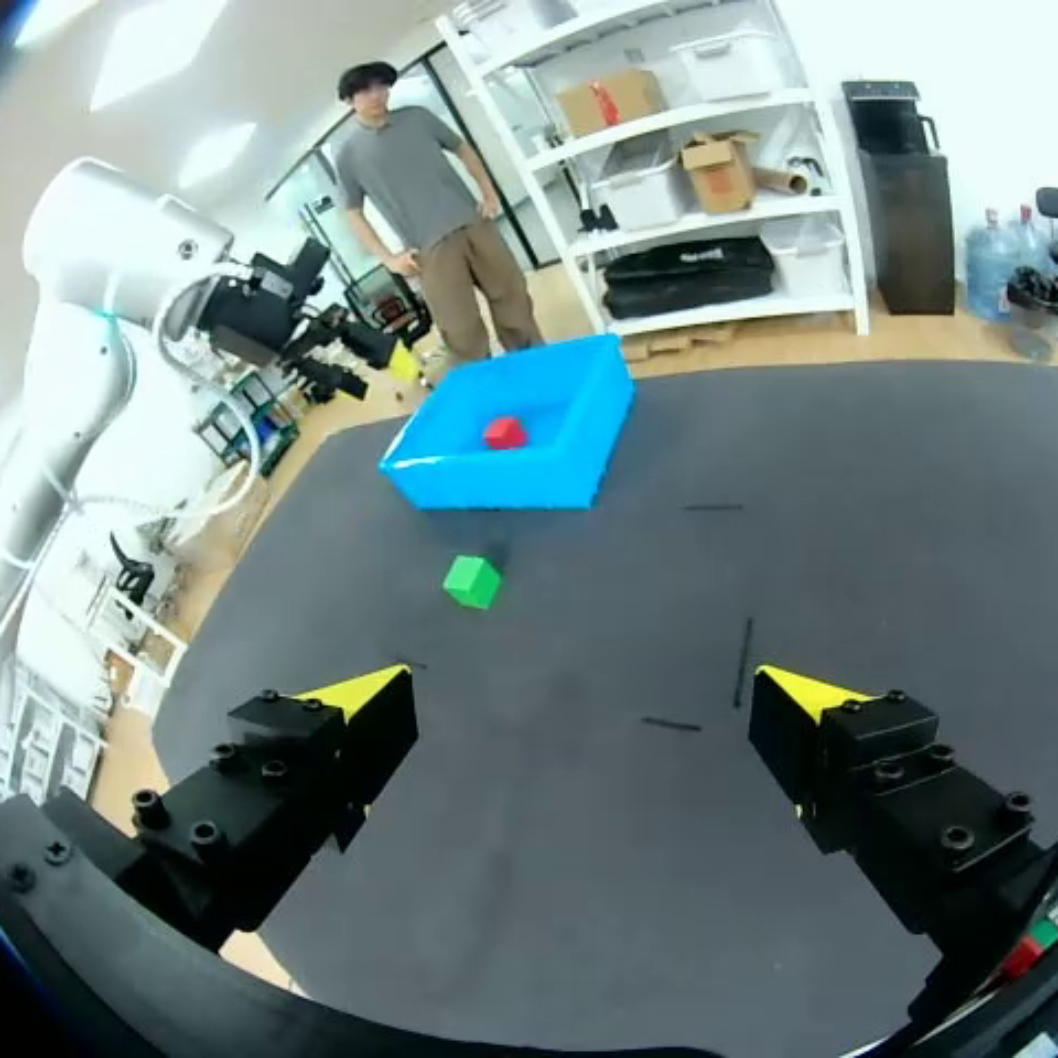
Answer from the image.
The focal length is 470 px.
how wide the green cube is? Close to 4.5 centimeters.
how far away is the green cube from the camera in this shot 35.2 centimeters from the camera.
Give me the depth of the box. Roughly 36.2 centimeters.
